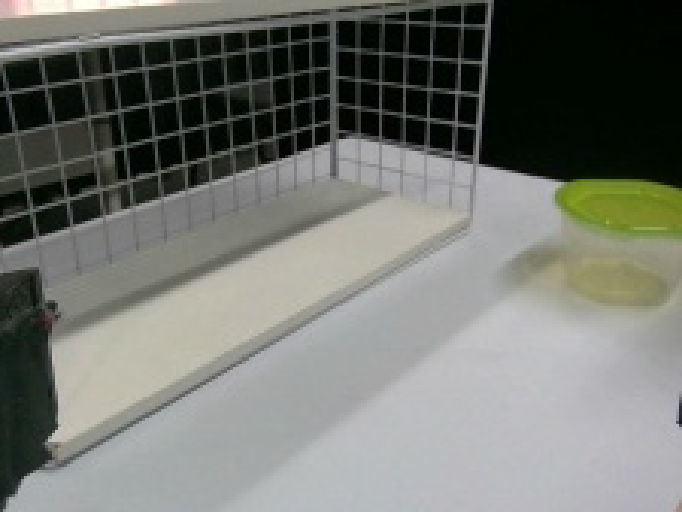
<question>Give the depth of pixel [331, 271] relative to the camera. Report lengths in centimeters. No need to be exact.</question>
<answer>47</answer>
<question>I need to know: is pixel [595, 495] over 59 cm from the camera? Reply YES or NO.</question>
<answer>NO</answer>
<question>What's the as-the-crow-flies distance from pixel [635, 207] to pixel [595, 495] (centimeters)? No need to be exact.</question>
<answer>24</answer>
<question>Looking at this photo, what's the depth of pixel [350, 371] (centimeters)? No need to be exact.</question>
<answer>38</answer>
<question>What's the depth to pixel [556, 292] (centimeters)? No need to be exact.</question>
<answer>48</answer>
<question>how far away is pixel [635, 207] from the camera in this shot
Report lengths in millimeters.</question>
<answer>473</answer>
